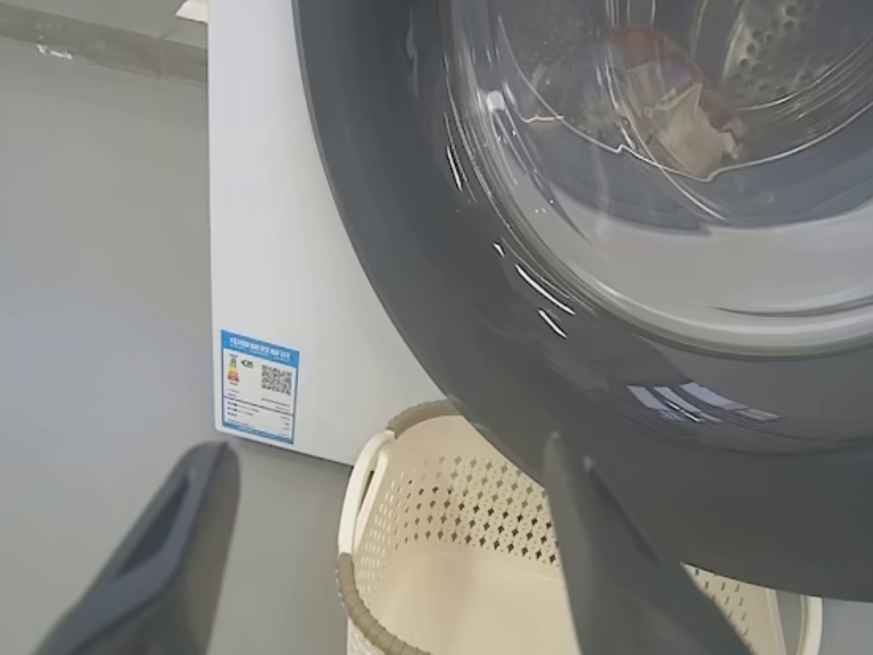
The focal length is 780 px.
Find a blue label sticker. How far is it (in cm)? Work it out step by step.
Location: (255, 362)
Edges: (219, 384), (296, 389)
Span in pixels = sqrt((296 - 219)^2 + (389 - 384)^2) = 77 px
Actual span ≈ 6.5 cm
Depth = focal length * actual span / span in pixels = 780 * 6.5 / 77 = 65.8 cm
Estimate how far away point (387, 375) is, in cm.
58.2
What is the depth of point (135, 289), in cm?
82.3
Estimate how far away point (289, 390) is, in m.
0.612
